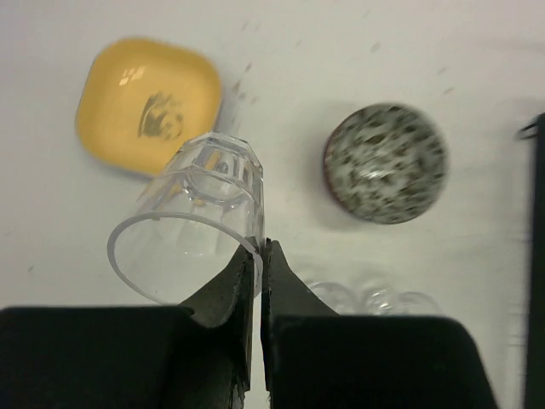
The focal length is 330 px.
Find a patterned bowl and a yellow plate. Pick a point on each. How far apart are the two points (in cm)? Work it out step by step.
Patterned bowl: at (385, 163), depth ~ 36.6 cm
Yellow plate: at (149, 97), depth ~ 38.2 cm
Gap in the image plane ~ 27.9 cm
Depth gap = 38.2 - 36.6 = 1.6 cm
Straight-line distance = sqrt(gap in the image plane**2 + depth gap**2) = sqrt(27.9**2 + 1.6**2) = 27.9 cm
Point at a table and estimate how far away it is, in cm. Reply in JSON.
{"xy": [341, 51], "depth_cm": 41.7}
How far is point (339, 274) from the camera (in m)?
0.40
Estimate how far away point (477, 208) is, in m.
0.41
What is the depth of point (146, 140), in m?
0.38
